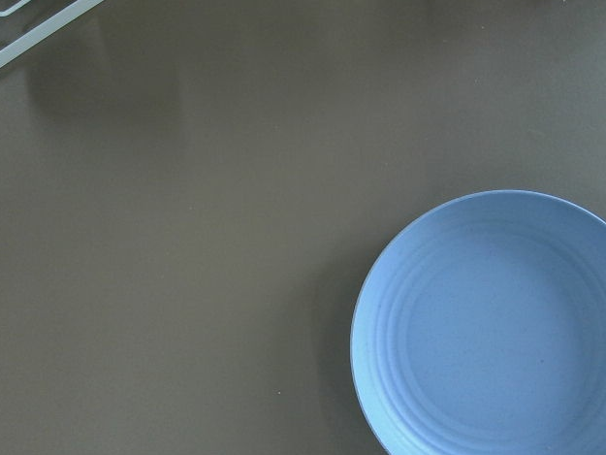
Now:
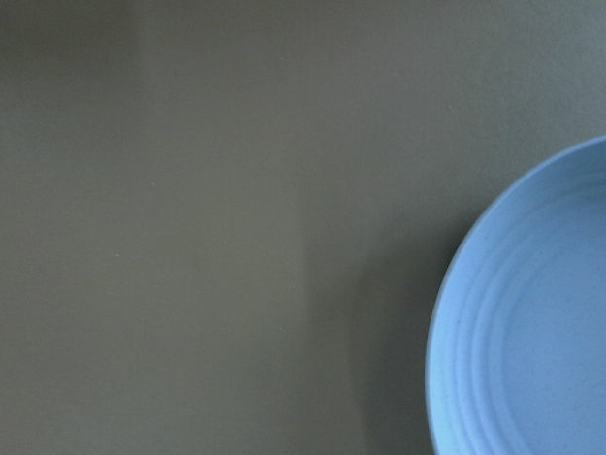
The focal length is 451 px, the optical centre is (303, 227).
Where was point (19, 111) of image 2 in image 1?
[104, 155]
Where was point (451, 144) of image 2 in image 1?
[385, 189]
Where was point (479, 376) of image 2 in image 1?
[391, 341]
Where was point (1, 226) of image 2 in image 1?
[92, 230]
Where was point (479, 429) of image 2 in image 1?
[388, 374]
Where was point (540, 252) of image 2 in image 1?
[438, 264]
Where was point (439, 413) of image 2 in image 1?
[361, 361]
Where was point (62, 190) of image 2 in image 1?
[131, 208]
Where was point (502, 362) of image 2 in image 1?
[407, 333]
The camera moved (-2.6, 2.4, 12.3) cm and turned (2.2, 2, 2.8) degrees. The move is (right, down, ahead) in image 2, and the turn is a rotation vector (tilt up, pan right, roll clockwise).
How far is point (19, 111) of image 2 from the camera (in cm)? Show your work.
Same point in image 1: (104, 155)
Lens distortion: small
Corrected for the turn = (104, 155) rotated by (-2.2, -2, -2.8) degrees = (83, 182)
Parallax in y = 182 − 111 = 71 px
Pixels from centre = 182 − 227 = -45 px
Depth = (focal length × move down − pixels from centre × move ahead) / parallax = (451 × 2.4 − (-45) × 12.3) / 71 = (1082.4 − (-553.5)) / 71 = 1635.9 / 71 = 23.0 cm
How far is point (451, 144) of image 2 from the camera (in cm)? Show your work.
Same point in image 1: (385, 189)
Lens distortion: small
Corrected for the turn = (385, 189) rotated by (-2.2, -2, -2.8) degrees = (367, 203)
Parallax in x = 367 − 451 = -84 px
Pixels from centre = 367 − 303 = 64 px
Depth = (focal length × move right − pixels from centre × move ahead) / parallax = (451 × (-2.6) − 64 × 12.3) / (-84) = (-1172.6 − 787.2) / (-84) = -1959.8 / (-84) = 23.3 cm
